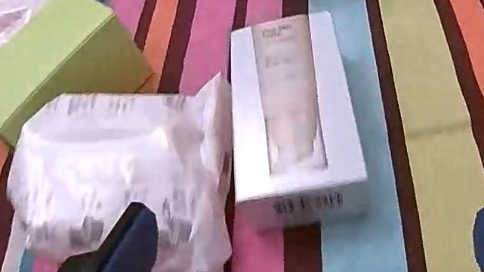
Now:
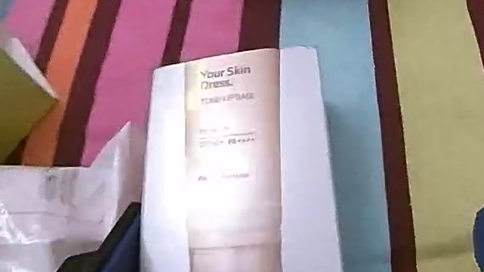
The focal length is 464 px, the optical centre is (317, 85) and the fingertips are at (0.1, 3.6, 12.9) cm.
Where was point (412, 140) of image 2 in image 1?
[397, 71]
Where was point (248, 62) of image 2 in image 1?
[290, 22]
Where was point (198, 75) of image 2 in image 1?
[260, 31]
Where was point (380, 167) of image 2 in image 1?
[378, 88]
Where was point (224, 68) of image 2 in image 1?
[276, 26]
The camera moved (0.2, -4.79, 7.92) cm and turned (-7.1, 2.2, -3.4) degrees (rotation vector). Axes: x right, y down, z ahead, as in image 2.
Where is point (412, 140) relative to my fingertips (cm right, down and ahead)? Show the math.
Match in image 1: (397, 71)
Lens distortion: small
With the camera's turn undone = (397, 71) rotated by (7.1, -2.2, 3.4) degrees = (382, 18)
Shift in y = 18 − 140 = -122 px
Pixels from centre = 18 − 85 = -67 px
Depth = (focal length × move down − pixels from centre × move ahead) ÷ shift = (464 × (-4.79) − (-67) × 7.92) ÷ (-122) = (-2222.56 − (-530.64)) ÷ (-122) = -1691.92 ÷ (-122) = 13.9 cm
Right of the camera = (x − centre x) × depth ÷ focal length = (412 − 317) × 13.9 ÷ 464 = 2.8 cm
Down from the camera = (y − centre y) × depth ÷ focal length = (140 − 85) × 13.9 ÷ 464 = 1.6 cm
Offset = (right, down, depth) − fingertips = (2.8, 1.6, 13.9) − (0.1, 3.6, 12.9) = (2.7, -2.0, 1.0) cm
Between the fingers? maybe
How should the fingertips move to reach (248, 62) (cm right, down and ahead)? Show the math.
Match in image 1: (290, 22)
Lens distortion: small
With the camera's turn undone = (290, 22) rotated by (7.1, -2.2, 3.4) degrees = (277, -40)
Shift in y = -40 − 62 = -102 px
Pixels from centre = -40 − 85 = -125 px
Depth = (focal length × move down − pixels from centre × move ahead) ÷ shift = (464 × (-4.79) − (-125) × 7.92) ÷ (-102) = (-2222.56 − (-990)) ÷ (-102) = -1232.56 ÷ (-102) = 12.1 cm
Right of the camera = (x − centre x) × depth ÷ focal length = (248 − 317) × 12.1 ÷ 464 = -1.8 cm
Down from the camera = (y − centre y) × depth ÷ focal length = (62 − 85) × 12.1 ÷ 464 = -0.6 cm
Offset = (right, down, depth) − fingertips = (-1.8, -0.6, 12.1) − (0.1, 3.6, 12.9) = (-1.9, -4.2, -0.8) cm
Between the fingers? no
